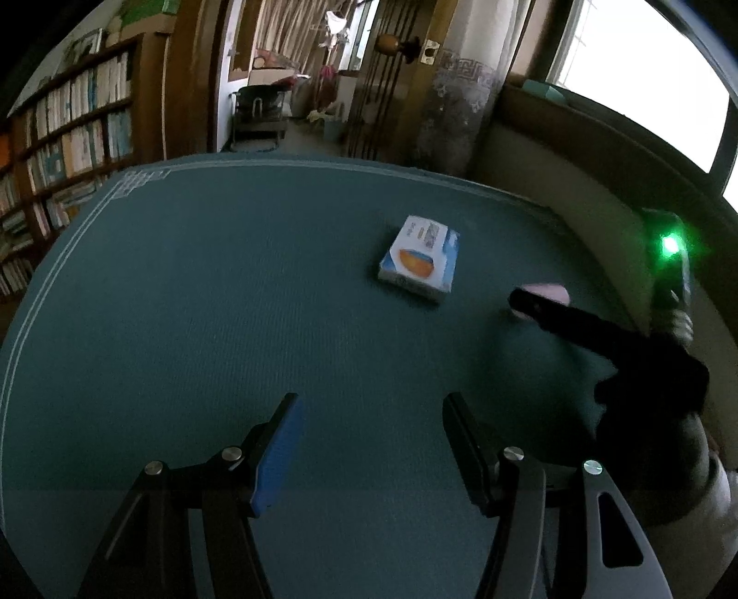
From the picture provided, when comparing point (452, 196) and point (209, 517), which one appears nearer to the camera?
point (209, 517)

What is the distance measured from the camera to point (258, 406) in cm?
13.4

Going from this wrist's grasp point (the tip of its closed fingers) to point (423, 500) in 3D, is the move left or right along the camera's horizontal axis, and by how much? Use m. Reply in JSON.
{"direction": "right", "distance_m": 0.026}

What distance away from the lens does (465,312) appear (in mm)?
213

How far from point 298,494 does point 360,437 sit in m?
0.04

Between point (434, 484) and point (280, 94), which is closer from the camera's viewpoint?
point (434, 484)

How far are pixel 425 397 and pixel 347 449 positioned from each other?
56mm

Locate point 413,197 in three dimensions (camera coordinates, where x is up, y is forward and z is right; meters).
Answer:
(0.150, 0.313, 0.051)

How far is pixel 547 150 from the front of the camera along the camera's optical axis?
42.6cm

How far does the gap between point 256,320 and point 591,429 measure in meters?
0.27

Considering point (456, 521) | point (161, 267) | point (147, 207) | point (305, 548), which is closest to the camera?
point (305, 548)

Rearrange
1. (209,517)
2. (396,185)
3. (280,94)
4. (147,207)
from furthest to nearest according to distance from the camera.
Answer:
(280,94) > (396,185) > (147,207) > (209,517)

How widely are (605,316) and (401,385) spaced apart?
0.31 metres

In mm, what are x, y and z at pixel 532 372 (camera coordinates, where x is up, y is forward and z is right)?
(-38, 190, 123)

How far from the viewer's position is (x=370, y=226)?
25.3 centimetres

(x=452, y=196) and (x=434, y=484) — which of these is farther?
(x=452, y=196)

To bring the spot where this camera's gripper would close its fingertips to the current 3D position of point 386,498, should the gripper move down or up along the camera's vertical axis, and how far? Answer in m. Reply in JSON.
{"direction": "down", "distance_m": 0.051}

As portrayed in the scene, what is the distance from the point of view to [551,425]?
0.537 ft

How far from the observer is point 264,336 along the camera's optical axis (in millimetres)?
160

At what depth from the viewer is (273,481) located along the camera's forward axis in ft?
0.25

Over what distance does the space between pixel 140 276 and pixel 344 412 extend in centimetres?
18.1

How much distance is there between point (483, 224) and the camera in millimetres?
318

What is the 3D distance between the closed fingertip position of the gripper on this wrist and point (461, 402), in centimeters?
4.5

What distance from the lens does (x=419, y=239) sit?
0.22 meters

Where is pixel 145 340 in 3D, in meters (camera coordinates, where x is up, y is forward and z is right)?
(-0.011, 0.135, -0.141)

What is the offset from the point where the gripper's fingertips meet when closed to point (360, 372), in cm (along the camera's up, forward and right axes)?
(0.6, 3.1, -0.6)

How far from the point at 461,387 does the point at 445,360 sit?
0.069 feet
